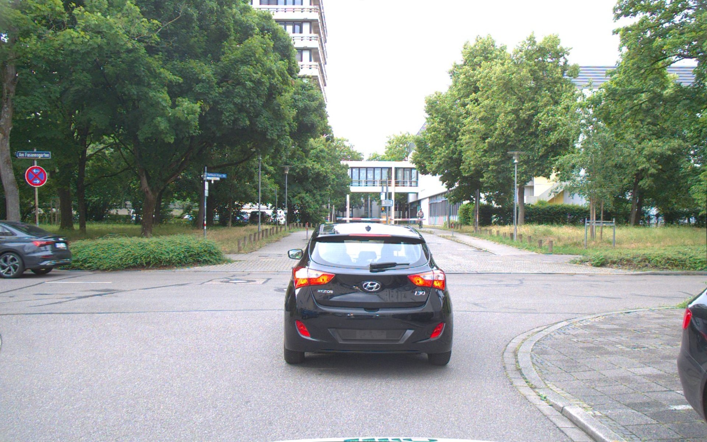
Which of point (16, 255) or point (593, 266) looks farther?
point (593, 266)

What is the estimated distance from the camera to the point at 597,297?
1207cm

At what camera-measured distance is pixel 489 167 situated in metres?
36.9

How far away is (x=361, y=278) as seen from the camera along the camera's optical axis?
5.67m

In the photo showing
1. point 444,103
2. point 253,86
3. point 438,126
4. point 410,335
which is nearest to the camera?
point 410,335

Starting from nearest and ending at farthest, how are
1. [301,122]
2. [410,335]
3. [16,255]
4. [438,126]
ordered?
[410,335], [16,255], [301,122], [438,126]

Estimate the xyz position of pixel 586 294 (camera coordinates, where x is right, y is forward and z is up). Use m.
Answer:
(4.77, 12.47, -1.55)

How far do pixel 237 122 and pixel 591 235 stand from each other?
1687cm

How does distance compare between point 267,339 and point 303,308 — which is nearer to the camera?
point 303,308

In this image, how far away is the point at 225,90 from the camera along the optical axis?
22.7 m

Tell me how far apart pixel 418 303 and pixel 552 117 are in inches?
1013

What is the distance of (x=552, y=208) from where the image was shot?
161 feet

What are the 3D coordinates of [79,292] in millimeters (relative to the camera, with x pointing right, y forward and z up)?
(-5961, 12677, -1521)

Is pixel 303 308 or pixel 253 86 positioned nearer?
pixel 303 308

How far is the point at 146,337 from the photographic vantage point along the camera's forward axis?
7868mm

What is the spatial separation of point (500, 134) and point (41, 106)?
25690 millimetres

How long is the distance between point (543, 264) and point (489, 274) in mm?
3819

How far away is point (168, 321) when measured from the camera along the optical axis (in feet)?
29.8

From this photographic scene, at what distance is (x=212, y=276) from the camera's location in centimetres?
1633

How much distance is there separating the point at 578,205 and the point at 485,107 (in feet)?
51.4

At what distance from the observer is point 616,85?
20.7 m

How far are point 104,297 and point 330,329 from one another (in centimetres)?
760

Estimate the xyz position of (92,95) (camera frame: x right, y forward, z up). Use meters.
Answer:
(-10.60, 23.60, 4.59)
